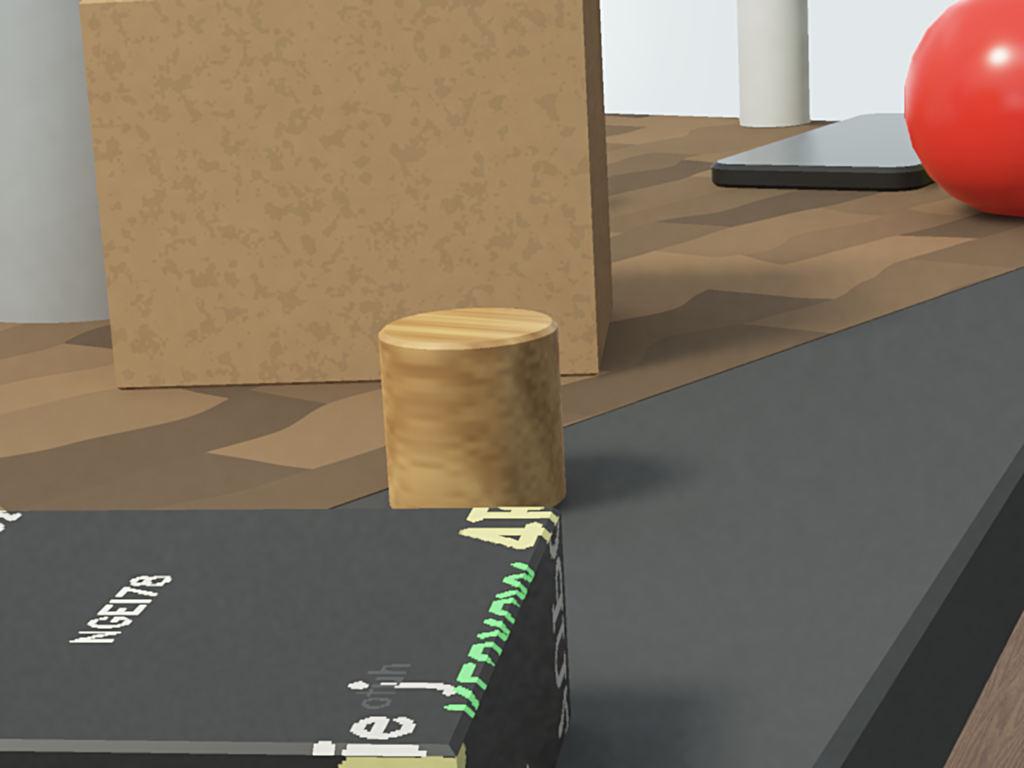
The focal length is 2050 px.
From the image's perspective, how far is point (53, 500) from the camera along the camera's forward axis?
36.5cm

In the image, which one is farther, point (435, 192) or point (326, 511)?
point (435, 192)

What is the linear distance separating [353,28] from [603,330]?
89 mm

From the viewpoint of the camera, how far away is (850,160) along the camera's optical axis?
0.692 metres

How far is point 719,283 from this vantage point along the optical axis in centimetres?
53.3

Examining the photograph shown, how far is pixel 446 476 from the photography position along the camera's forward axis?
0.335m

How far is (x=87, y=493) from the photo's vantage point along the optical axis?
368mm

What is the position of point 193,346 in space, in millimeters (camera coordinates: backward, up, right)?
(-443, 8, -69)

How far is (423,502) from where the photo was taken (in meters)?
0.338

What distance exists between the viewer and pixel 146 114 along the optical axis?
1.417 ft

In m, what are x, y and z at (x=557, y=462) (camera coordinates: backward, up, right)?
(-0.343, -0.013, 0.008)

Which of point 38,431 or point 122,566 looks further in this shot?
point 38,431

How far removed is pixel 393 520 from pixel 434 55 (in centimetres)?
19.7

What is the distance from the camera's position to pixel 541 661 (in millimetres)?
230

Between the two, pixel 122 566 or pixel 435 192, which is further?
pixel 435 192

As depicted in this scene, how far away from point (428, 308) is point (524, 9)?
6.6 centimetres

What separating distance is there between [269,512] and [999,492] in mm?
144
